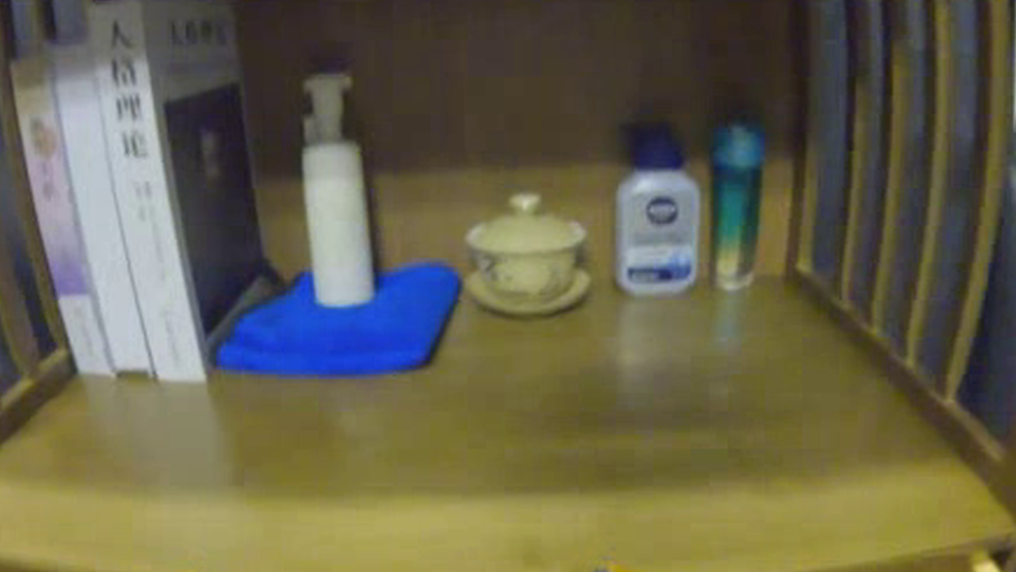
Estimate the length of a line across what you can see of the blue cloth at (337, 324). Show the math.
Physical size ≈ 14.8 cm
Edges: (225, 336), (450, 313)
Size in pixels = √((450 − 225)² + (336 − 313)²) = 226 px
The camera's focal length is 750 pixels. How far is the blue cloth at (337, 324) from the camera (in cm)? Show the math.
Depth = focal length × physical size ÷ size in pixels = 750 × 14.8 ÷ 226 = 49.1 cm
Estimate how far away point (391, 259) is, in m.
0.579
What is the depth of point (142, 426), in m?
0.399
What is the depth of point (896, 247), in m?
0.369
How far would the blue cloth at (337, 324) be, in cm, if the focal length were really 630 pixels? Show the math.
Depth = focal length × physical size ÷ size in pixels = 630 × 14.8 ÷ 226 = 41.3 cm
